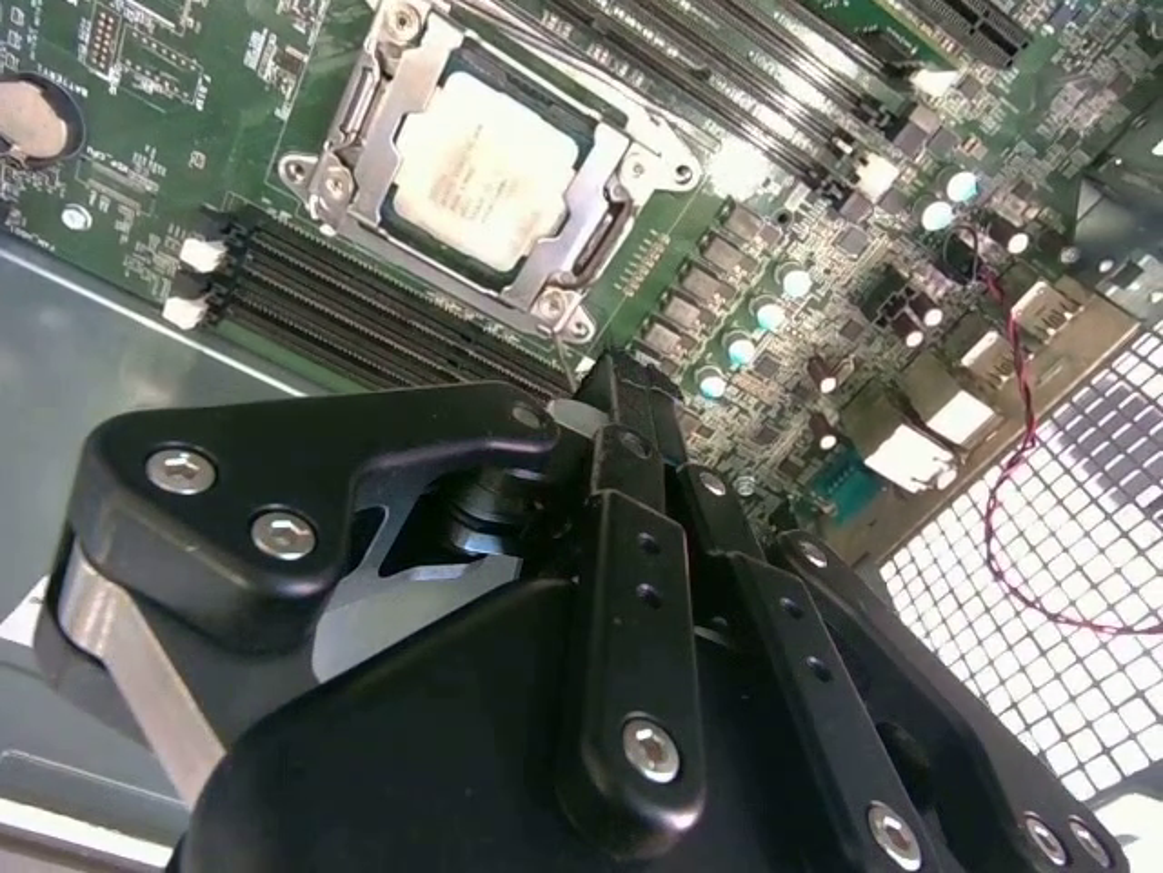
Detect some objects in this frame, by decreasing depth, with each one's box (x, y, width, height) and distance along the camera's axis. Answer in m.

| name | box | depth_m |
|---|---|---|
| black memory slot | [229, 295, 180, 94] | 0.229 |
| black memory slot | [220, 215, 347, 183] | 0.221 |
| red wire | [981, 273, 182, 364] | 0.201 |
| metal CPU socket bracket | [278, 0, 423, 344] | 0.193 |
| green motherboard | [0, 0, 1163, 522] | 0.187 |
| black memory slot | [551, 0, 276, 178] | 0.181 |
| black memory slot | [711, 0, 152, 111] | 0.179 |

